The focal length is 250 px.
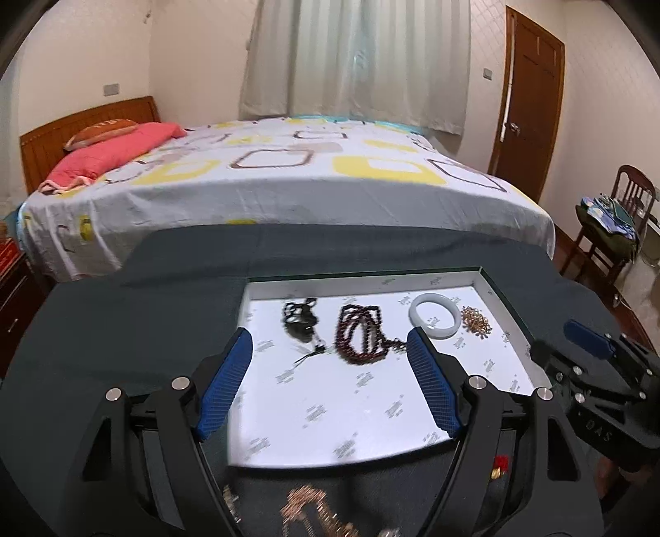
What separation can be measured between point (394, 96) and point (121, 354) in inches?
74.40

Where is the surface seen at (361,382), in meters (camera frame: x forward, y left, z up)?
(0.224, -0.030, -0.111)

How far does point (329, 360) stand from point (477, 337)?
18.2 centimetres

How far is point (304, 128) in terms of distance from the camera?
3.802 ft

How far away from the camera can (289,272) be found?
36.9 centimetres

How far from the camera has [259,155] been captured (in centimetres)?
67.4

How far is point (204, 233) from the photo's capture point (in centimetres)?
45.4

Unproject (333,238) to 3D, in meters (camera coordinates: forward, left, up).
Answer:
(0.449, -0.006, 0.049)

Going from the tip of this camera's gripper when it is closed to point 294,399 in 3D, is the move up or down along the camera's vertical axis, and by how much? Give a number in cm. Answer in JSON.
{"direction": "down", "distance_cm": 8.6}

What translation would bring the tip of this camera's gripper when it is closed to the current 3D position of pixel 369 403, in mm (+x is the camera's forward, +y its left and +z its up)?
(76, -36, -90)

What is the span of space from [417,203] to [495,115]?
191.0 centimetres

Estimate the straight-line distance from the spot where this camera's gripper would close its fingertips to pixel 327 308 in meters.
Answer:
0.17

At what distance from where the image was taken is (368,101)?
147.4cm

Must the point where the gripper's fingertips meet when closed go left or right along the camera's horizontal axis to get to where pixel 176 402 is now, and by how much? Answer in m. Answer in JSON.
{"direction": "left", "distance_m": 0.046}

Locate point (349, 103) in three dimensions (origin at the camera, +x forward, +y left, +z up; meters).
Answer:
(1.498, -0.130, 1.122)

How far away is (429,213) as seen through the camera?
49.9cm

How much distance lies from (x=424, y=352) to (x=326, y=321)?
0.639ft

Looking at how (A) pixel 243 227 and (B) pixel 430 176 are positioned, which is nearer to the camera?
(A) pixel 243 227

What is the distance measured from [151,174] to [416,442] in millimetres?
837

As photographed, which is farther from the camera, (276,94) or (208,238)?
(276,94)

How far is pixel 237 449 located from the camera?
15.7 centimetres

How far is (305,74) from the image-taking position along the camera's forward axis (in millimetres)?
1348

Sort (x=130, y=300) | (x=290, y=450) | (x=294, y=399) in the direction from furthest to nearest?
(x=130, y=300) → (x=294, y=399) → (x=290, y=450)

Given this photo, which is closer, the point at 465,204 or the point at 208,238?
the point at 208,238

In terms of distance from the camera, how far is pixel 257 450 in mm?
163

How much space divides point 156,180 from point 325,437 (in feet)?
2.18

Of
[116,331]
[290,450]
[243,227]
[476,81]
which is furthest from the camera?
[476,81]
